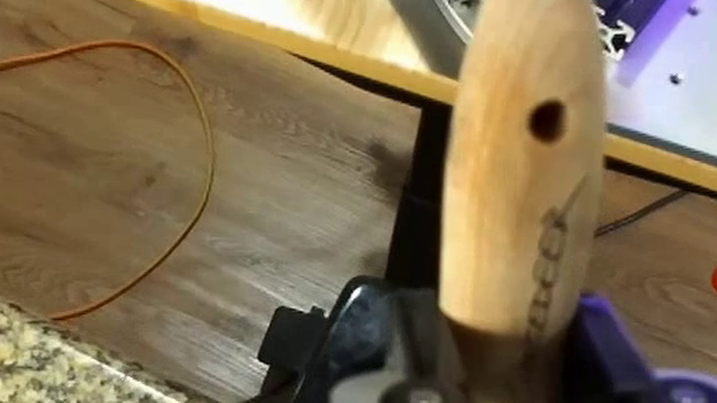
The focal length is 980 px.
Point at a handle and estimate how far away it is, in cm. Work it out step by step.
Position in the image: (522, 174)
Edges: (442, 197), (595, 215)
Span in pixels = sqrt((595 - 442)^2 + (215 - 197)^2) = 154 px
Real span: about 2.3 cm
Distance from the camera = focal length * real span / span in pixels = 980 * 2.3 / 154 = 14.6 cm
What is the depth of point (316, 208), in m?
1.42
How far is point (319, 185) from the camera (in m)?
1.43
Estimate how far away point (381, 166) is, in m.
1.45
